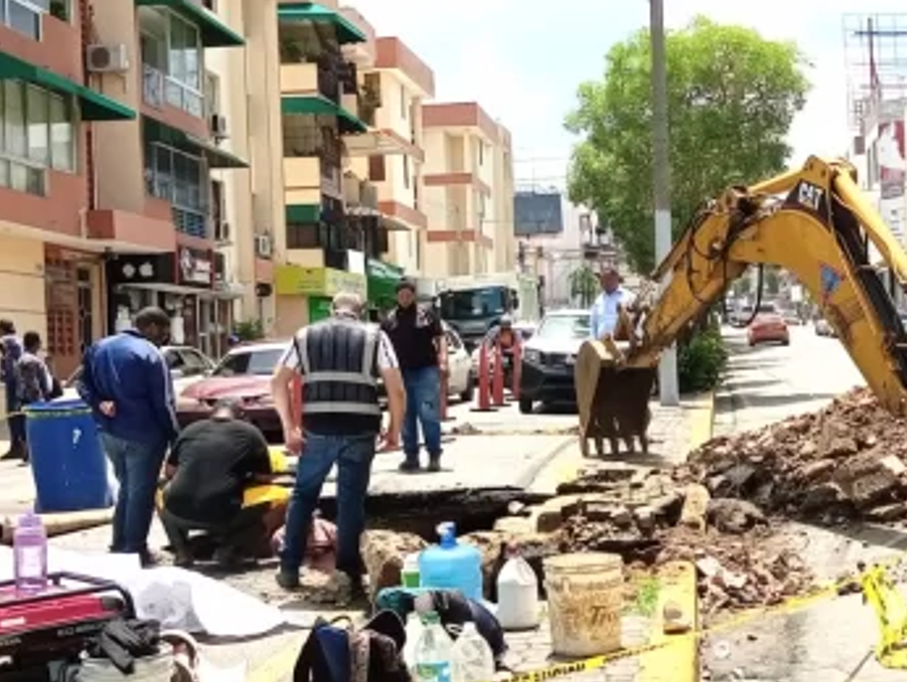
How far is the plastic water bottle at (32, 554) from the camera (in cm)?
545.9
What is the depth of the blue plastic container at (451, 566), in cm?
646.7
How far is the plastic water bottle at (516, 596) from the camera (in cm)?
679.7
